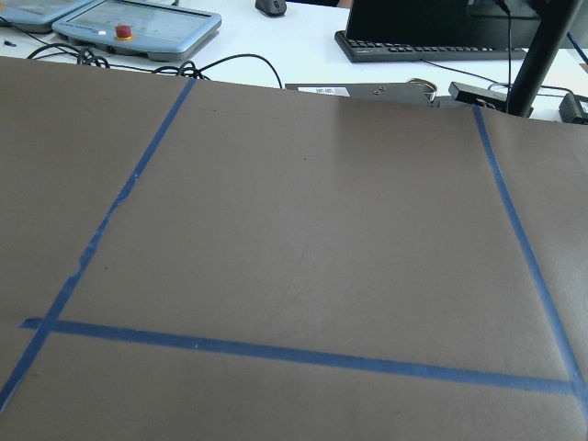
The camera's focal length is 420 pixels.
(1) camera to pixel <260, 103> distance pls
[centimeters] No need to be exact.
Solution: roughly 57cm
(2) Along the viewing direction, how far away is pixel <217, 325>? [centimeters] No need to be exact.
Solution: roughly 33cm
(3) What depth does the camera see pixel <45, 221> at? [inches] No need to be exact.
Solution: roughly 15in
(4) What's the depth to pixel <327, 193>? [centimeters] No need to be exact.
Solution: roughly 45cm
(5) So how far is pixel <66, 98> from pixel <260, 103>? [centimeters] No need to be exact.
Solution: roughly 25cm
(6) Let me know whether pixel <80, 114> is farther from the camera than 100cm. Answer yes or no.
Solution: no
